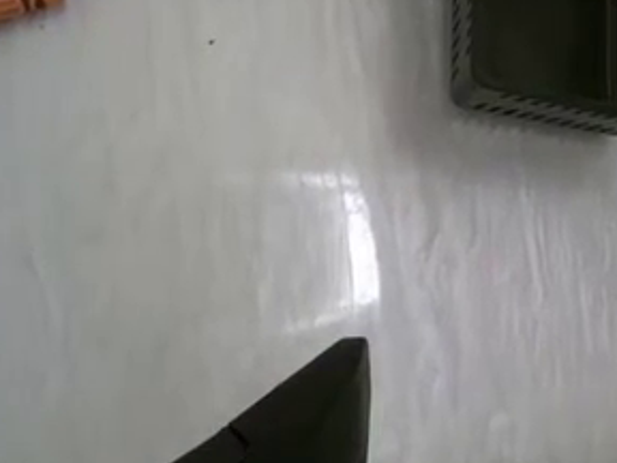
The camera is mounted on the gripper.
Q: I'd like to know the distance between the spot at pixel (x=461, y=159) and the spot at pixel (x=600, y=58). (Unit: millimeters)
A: 94 millimeters
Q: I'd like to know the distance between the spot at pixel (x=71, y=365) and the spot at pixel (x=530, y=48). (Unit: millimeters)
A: 227 millimeters
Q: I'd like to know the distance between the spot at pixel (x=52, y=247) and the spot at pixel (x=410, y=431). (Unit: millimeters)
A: 143 millimeters
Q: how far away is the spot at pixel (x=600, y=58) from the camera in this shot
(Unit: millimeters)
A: 317 millimeters
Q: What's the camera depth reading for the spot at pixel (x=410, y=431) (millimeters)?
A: 266 millimeters
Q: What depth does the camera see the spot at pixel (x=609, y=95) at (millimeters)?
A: 312 millimeters
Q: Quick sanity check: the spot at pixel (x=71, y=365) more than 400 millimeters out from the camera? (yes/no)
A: no
